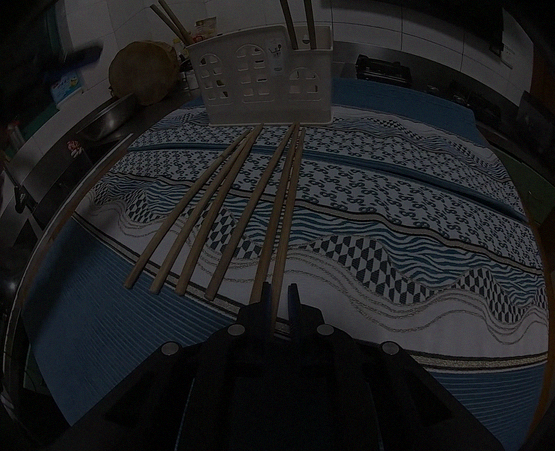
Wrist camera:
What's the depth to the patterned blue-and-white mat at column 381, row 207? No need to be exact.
About 17 centimetres.
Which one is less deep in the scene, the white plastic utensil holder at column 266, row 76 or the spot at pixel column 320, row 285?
Going with the spot at pixel column 320, row 285.
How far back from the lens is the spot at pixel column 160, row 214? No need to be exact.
It's 20 centimetres away.
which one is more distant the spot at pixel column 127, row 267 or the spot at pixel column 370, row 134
I'd go with the spot at pixel column 370, row 134.
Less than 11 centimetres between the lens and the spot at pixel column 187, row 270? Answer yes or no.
No
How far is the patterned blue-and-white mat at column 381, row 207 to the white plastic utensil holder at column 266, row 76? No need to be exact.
Best guess: 21 centimetres.
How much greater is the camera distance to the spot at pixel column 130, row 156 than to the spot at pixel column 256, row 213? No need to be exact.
Around 13 centimetres, I think.
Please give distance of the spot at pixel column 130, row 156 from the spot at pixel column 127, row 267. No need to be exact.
Close to 26 centimetres.
